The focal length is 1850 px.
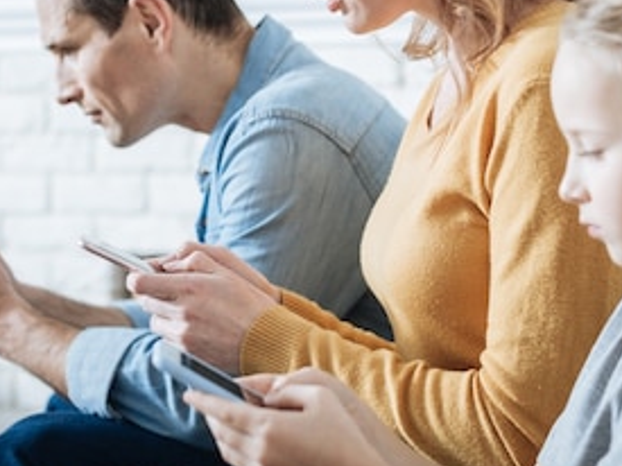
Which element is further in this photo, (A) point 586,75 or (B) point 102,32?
(B) point 102,32

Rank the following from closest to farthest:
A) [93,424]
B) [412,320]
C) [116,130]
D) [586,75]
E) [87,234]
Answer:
[586,75]
[412,320]
[93,424]
[116,130]
[87,234]

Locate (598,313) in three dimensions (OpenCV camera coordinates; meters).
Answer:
(0.24, 0.07, 1.51)

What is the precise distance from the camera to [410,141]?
186 centimetres

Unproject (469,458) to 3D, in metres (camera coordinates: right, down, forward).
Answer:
(0.14, 0.19, 1.58)

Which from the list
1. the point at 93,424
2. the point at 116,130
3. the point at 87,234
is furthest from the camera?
the point at 87,234

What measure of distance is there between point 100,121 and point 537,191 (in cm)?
95

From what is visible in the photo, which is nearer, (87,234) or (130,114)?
(130,114)

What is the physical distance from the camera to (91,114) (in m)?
2.36

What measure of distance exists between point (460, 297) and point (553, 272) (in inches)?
6.2

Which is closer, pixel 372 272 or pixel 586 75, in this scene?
pixel 586 75

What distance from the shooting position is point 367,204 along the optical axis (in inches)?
80.0

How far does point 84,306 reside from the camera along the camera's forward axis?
2369 mm

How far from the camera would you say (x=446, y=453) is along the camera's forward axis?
1.59m

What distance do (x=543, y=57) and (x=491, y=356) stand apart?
0.89 feet

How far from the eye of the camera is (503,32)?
1726 millimetres

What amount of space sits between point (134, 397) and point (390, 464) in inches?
21.6

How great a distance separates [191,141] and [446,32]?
6.31ft

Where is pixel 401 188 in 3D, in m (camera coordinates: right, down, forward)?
(0.09, -0.04, 1.79)

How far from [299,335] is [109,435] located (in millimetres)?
382

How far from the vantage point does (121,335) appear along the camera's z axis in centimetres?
195

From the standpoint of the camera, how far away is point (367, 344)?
1.79m

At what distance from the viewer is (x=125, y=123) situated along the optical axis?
2.34m
